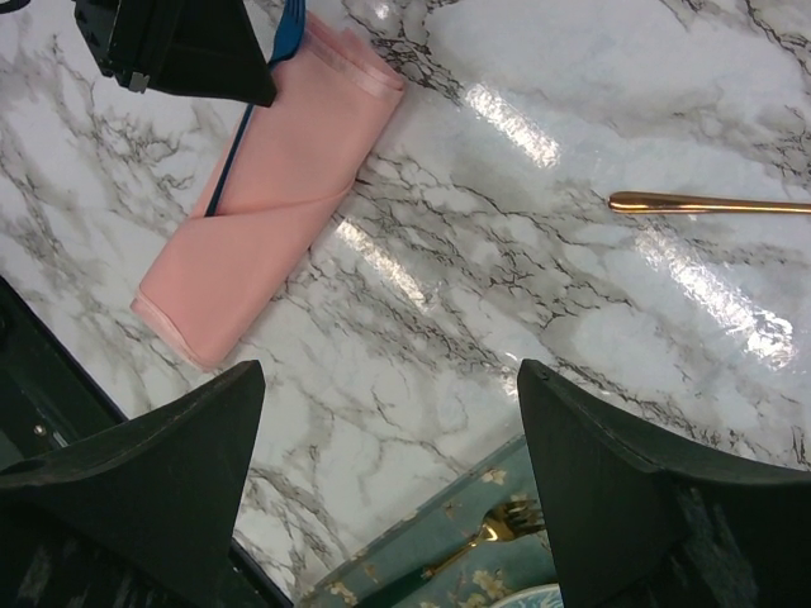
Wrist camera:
TCP to the thin handle at (621, 202) along tool axis: 0.14 metres
the blue fork at (288, 37) depth along approach from the fingertips: 0.21 metres
lateral correction for the thin handle at (621, 202): right by 0.12 metres
sideways alignment to the blue fork at (288, 37): left by 0.06 metres
